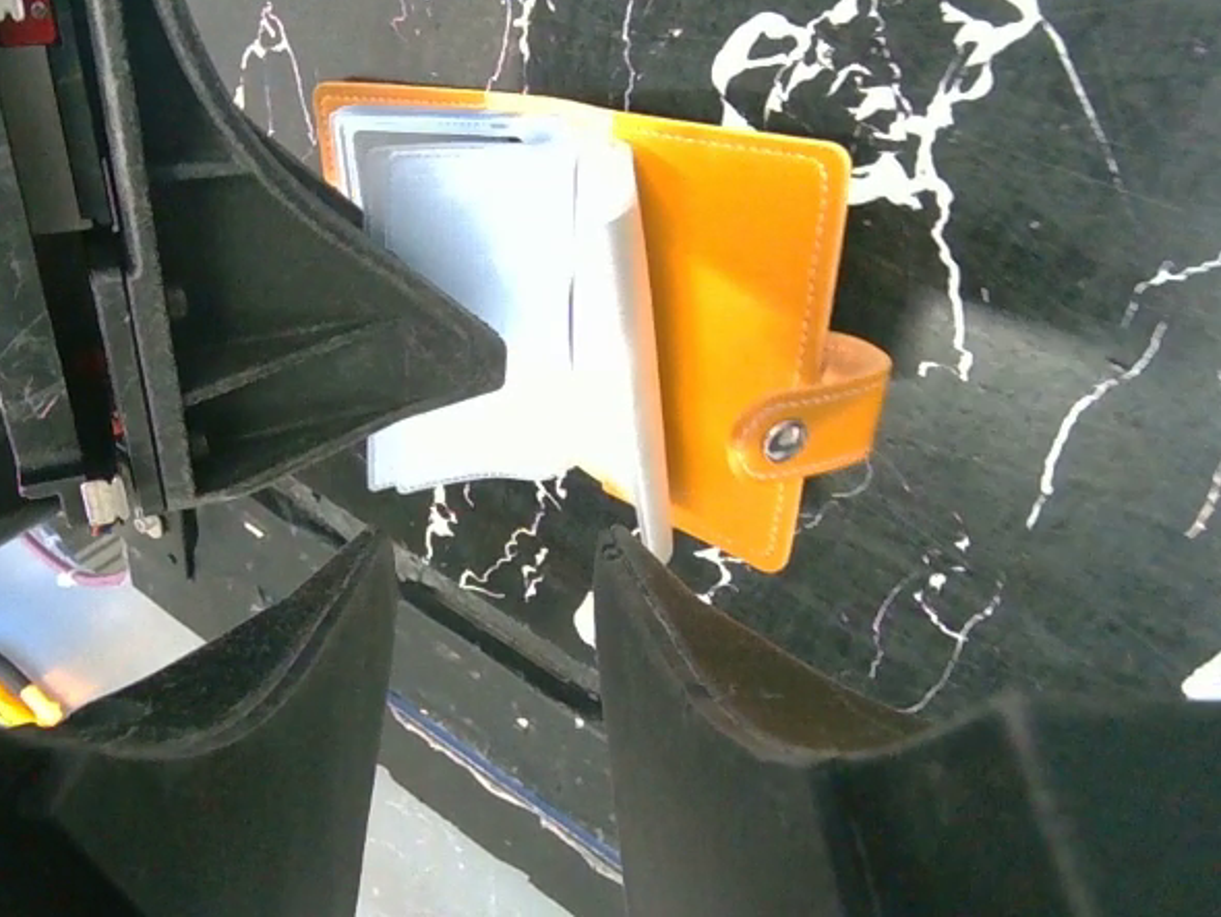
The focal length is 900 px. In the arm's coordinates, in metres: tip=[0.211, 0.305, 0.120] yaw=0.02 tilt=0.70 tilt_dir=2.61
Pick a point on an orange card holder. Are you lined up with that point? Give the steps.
Orange card holder: at (766, 181)
Where the gripper would land if lowered vertically: (703, 360)
Error right in the image ≈ 0.009 m
Error up in the image ≈ 0.043 m
Image right, in the arm's axes = (cos(yaw), sin(yaw)) = (cos(0.02), sin(0.02)) = (1.000, 0.020)
Image up, in the arm's axes = (-sin(yaw), cos(yaw)) = (-0.020, 1.000)
Move = error right · image right + error up · image up = 0.009 · (1.000, 0.020) + 0.043 · (-0.020, 1.000) = (0.008, 0.043) m
Target = tip + move = (0.211, 0.305) + (0.008, 0.043) = (0.219, 0.348) m
Length of the move = √(0.008² + 0.043²) = 0.044 m
Lined up (within 0.02 m)? 0.044 ≥ 0.02, so no
